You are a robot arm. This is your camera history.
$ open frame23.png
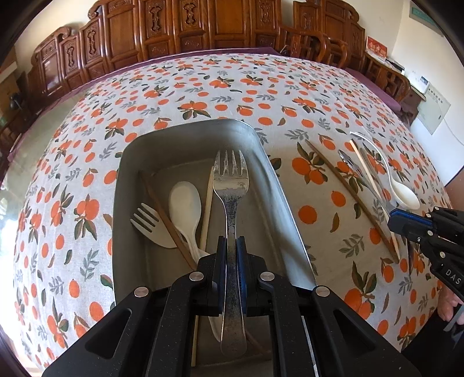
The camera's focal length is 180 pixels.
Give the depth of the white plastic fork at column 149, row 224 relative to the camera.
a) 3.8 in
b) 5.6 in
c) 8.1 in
b)
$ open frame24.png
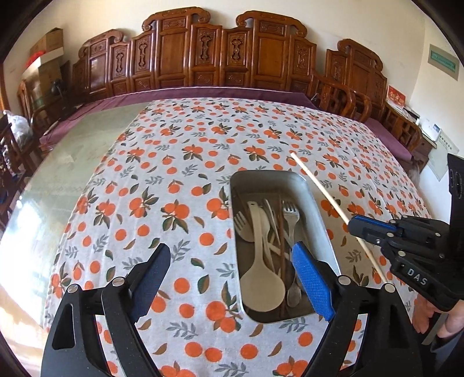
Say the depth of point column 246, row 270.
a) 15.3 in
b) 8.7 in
b)
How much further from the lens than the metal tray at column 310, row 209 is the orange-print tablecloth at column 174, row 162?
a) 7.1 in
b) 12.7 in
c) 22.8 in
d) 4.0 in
d)
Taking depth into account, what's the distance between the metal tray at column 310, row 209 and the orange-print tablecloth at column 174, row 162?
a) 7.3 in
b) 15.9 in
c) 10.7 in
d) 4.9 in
c)
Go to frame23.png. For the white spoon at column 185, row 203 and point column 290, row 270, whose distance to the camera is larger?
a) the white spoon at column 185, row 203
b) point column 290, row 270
a)
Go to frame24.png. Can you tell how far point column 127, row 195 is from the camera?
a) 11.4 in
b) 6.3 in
a)
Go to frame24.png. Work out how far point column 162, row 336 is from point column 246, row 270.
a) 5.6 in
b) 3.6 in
a)
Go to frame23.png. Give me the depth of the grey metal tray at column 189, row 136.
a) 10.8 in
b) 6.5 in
b)
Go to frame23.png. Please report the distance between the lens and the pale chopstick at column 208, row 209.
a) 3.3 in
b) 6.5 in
b)
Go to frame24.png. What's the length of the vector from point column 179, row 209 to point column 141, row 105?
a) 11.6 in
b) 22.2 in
b)
